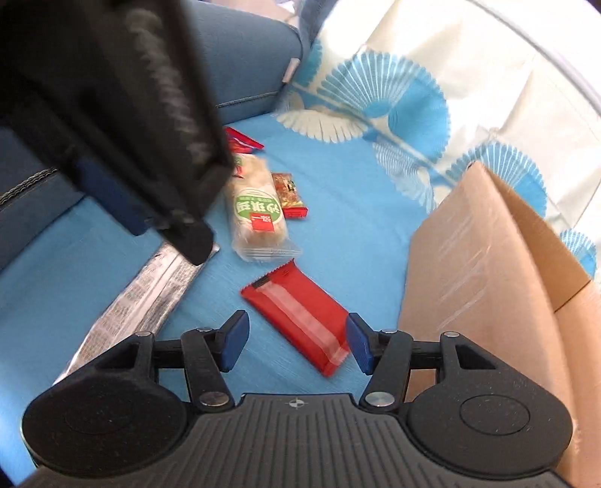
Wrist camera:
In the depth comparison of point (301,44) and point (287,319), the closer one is point (287,319).
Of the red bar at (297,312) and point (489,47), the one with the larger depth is point (489,47).
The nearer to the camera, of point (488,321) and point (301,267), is point (488,321).
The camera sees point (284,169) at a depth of 32 centimeters.
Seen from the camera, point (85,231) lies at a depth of 16 centimeters.
